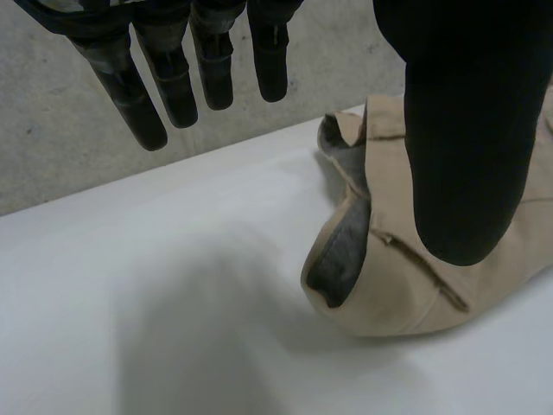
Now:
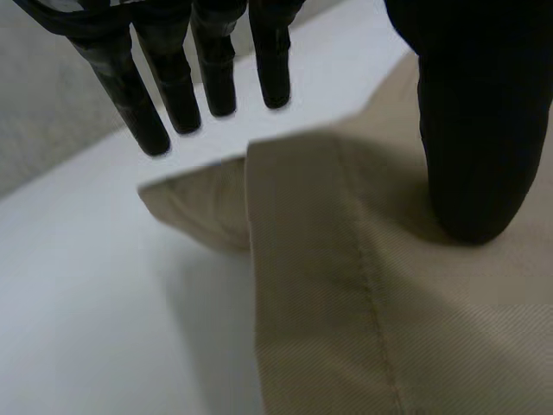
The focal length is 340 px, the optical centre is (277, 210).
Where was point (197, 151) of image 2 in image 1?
[127, 237]
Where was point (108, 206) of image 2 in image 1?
[5, 280]
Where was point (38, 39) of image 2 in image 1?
[14, 94]
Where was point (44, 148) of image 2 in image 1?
out of view
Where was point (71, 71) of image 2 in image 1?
[40, 128]
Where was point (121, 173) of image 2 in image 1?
[44, 243]
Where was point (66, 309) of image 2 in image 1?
out of view
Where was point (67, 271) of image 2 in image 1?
out of view
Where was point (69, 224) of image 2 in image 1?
out of view
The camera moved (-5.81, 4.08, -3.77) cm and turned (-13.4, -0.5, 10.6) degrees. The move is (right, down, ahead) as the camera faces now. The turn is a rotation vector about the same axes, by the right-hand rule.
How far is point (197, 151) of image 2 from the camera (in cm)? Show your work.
Match in image 1: (127, 237)
Lens distortion: small
With the camera's turn undone = (127, 237) rotated by (13.4, 0.5, -10.6) degrees = (131, 184)
Parallax in x = 131 - 197 = -66 px
Pixels from centre = 131 - 277 = -146 px
Depth = (focal length * move right - pixels from centre * move ahead) / parallax = (340 * (-5.81) - (-146) * (-3.77)) / (-66) = (-1975.4 - 550.42) / (-66) = -2525.82 / (-66) = 38.3 cm
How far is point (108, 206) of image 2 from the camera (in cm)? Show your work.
Match in image 1: (5, 280)
Lens distortion: small
With the camera's turn undone = (5, 280) rotated by (13.4, 0.5, -10.6) degrees = (29, 246)
Parallax in x = 29 - 108 = -79 px
Pixels from centre = 29 - 277 = -248 px
Depth = (focal length * move right - pixels from centre * move ahead) / parallax = (340 * (-5.81) - (-248) * (-3.77)) / (-79) = (-1975.4 - 934.96) / (-79) = -2910.36 / (-79) = 36.8 cm
